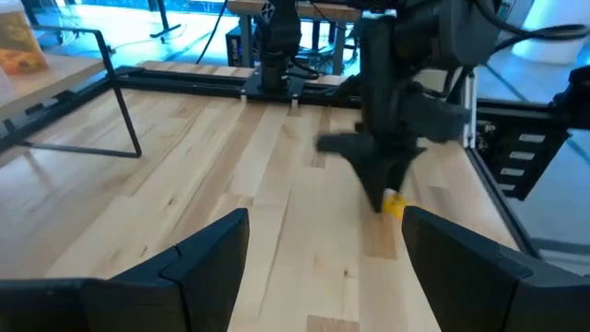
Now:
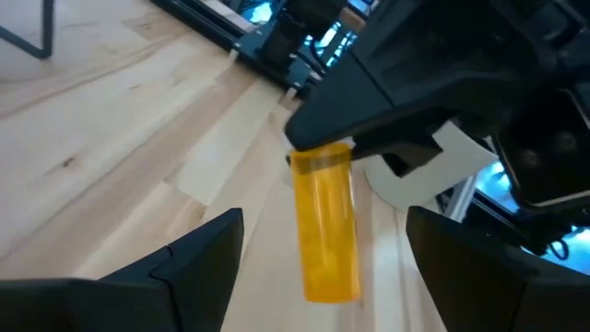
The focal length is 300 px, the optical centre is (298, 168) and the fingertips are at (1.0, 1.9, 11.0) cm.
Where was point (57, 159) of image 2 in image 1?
[165, 202]
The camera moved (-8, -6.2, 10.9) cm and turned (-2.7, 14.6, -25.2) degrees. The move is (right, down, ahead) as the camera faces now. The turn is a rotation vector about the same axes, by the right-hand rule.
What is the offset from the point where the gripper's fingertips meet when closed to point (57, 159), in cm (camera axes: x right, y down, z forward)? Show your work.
Same point in image 1: (165, 202)
Lens distortion: small
With the camera's turn undone = (165, 202) rotated by (2.7, -14.6, 25.2) degrees = (63, 104)
Shift in y = 104 − 159 = -55 px
Pixels from centre = 104 − 168 = -64 px
Depth = (focal length × move down − pixels from centre × move ahead) / shift = (300 × (-6.2) − (-64) × 10.9) / (-55) = (-1860 − (-697.6)) / (-55) = -1162.4 / (-55) = 21.1 cm
Right of the camera ≈ -17.2 cm
Down from the camera ≈ -0.7 cm
From the fingertips = (right, down, depth) − fingertips = (-17.2, -0.7, 21.1) − (1.0, 1.9, 11.0) = (-18.2, -2.6, 10.1) cm
Would closing now pinch that exact spot? no
